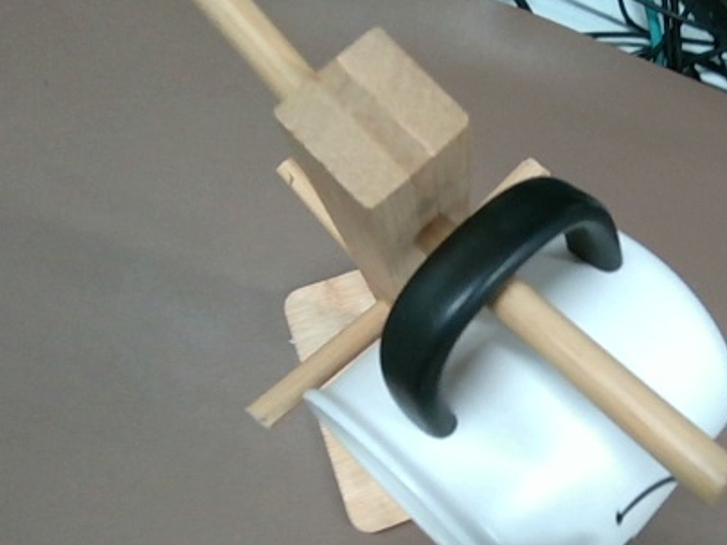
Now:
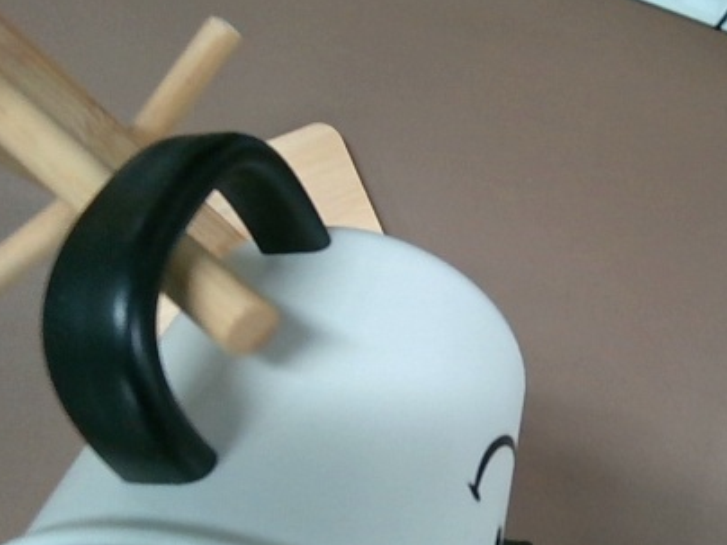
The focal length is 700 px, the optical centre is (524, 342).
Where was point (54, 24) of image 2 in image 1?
[277, 127]
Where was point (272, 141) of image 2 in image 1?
hidden
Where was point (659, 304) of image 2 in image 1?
out of view
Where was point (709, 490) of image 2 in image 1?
out of view
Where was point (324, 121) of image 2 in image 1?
hidden
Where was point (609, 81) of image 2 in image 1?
out of view
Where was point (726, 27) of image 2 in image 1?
out of view
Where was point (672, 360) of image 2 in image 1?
out of view
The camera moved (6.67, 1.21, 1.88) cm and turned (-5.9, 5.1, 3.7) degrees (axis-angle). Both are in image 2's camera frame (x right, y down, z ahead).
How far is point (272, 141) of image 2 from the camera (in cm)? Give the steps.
Same point in image 1: hidden, so can't triangulate
Depth by eye ~ 43.3 cm
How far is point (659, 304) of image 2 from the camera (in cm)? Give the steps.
Same point in image 1: out of view, so can't triangulate
Depth by eye ~ 46.8 cm
